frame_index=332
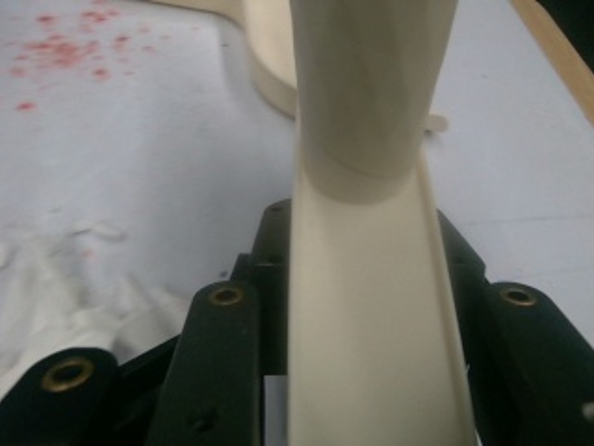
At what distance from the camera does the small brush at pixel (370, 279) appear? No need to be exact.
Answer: 3 inches
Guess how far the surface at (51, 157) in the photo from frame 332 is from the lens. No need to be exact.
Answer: 6 inches
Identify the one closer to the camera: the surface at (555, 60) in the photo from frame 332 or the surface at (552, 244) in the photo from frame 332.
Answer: the surface at (552, 244) in the photo from frame 332
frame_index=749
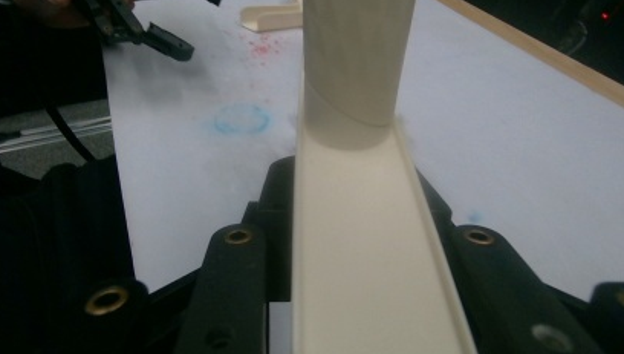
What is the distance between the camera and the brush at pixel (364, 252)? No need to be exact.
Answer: 3 inches
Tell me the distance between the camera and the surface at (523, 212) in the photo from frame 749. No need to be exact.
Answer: 10 inches
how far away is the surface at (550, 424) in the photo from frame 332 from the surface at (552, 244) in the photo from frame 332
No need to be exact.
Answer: 7 inches
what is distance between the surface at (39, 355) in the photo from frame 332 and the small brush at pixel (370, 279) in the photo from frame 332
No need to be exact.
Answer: 4 inches
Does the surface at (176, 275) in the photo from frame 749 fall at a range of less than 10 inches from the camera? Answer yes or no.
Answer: yes
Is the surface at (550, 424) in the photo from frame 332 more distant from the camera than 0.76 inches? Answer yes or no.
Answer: yes
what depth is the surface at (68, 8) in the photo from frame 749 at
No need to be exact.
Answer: 11 inches
